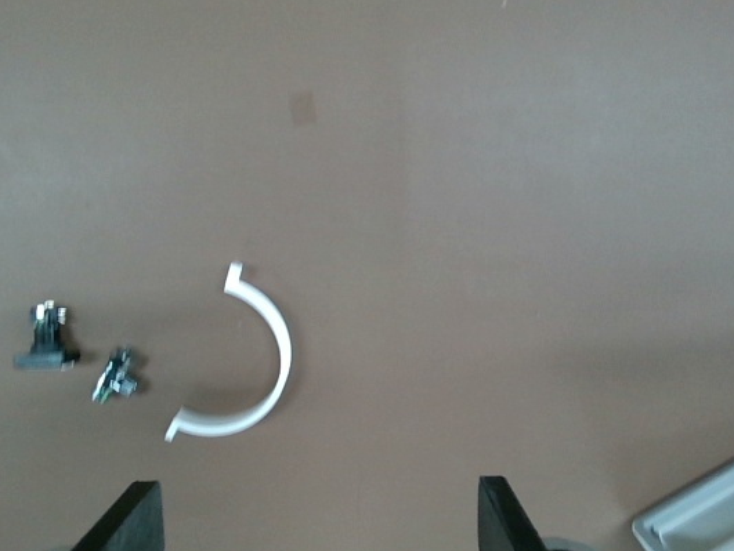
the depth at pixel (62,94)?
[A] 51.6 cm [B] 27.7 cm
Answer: A
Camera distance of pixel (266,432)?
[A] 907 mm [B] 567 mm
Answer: B
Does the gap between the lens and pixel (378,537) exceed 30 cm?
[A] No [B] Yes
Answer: B
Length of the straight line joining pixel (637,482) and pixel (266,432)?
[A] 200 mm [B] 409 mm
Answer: B
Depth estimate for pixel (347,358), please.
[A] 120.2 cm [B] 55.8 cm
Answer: B
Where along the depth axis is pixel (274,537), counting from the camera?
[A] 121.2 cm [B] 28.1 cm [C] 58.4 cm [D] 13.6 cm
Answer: C
